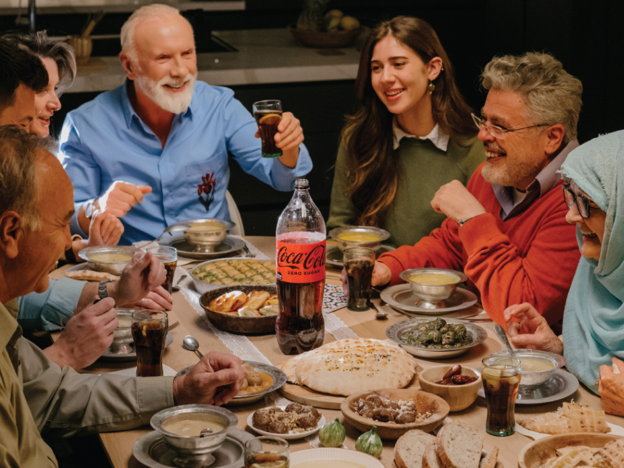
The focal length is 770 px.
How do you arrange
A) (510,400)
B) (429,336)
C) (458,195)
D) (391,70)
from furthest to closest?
(391,70)
(458,195)
(429,336)
(510,400)

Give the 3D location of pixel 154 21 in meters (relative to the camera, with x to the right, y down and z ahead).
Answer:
(-0.65, -0.88, 3.18)

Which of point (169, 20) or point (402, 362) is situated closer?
point (402, 362)

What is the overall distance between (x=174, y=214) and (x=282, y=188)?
0.48m

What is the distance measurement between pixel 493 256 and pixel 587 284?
0.36m

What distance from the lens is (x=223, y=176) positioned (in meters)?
3.40

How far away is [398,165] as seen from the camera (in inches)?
120

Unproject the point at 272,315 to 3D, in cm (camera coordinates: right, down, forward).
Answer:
(-10, 22, 203)

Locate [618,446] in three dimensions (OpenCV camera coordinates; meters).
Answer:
(0.52, 0.36, 1.30)

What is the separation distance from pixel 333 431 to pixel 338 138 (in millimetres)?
3512

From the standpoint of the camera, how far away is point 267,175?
3337 millimetres

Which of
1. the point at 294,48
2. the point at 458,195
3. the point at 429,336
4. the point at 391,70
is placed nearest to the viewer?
the point at 429,336

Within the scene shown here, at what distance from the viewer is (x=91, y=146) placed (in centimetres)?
318

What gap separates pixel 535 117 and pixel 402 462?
4.36 ft

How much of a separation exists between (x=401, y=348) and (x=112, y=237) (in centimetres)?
128

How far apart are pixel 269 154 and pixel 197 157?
66 centimetres

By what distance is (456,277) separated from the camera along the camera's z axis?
2.28 m

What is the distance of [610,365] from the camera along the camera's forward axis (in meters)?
1.72

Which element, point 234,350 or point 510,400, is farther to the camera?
point 234,350

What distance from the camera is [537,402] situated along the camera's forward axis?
159cm

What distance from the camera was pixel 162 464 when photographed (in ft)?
4.66

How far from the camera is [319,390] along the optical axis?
65.7 inches

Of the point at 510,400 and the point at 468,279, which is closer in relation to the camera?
the point at 510,400
